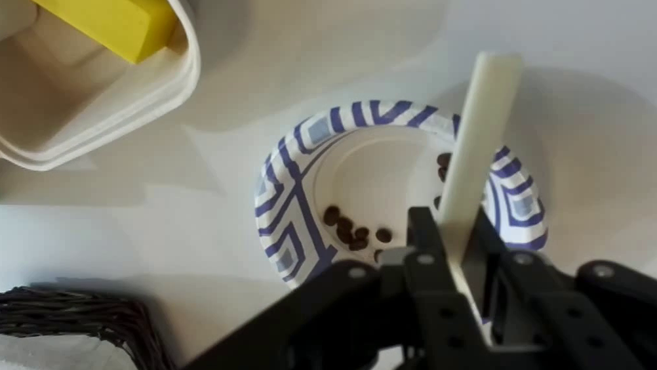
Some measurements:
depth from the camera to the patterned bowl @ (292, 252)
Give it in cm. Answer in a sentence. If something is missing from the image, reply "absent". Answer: Along the camera's viewing axis, the patterned bowl @ (292, 252) is 28 cm out.
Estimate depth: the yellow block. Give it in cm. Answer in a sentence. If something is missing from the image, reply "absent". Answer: Along the camera's viewing axis, the yellow block is 22 cm out.
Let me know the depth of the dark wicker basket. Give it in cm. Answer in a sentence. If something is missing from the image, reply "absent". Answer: The camera sees the dark wicker basket at a depth of 36 cm.
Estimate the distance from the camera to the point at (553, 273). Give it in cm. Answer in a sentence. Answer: The distance from the camera to the point at (553, 273) comes out to 12 cm.
